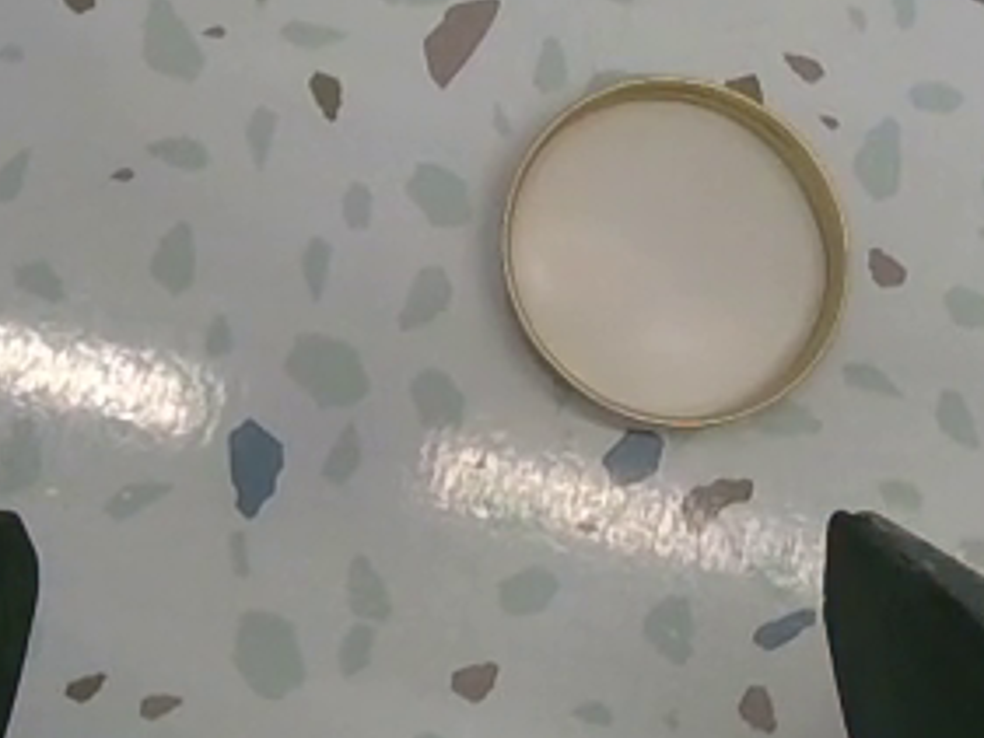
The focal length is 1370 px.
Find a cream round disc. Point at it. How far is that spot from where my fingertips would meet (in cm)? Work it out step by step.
Where the fingertips would meet: at (423, 544), depth ~ 14.8 cm
Cream round disc: at (674, 257), depth ~ 33.5 cm
Forward = object depth - fingertip depth = 33.5 - 14.8 = 18.7 cm
Right of the fingertips ~ 5.1 cm
Down from the fingertips ~ -4.0 cm
Distance = sqrt(forward**2 + right**2 + down**2) = sqrt(18.7**2 + 5.1**2 + (-4.0)**2) = 19.8 cm
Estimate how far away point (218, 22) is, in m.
0.33
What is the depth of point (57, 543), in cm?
30.2
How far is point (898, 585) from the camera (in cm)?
12.4
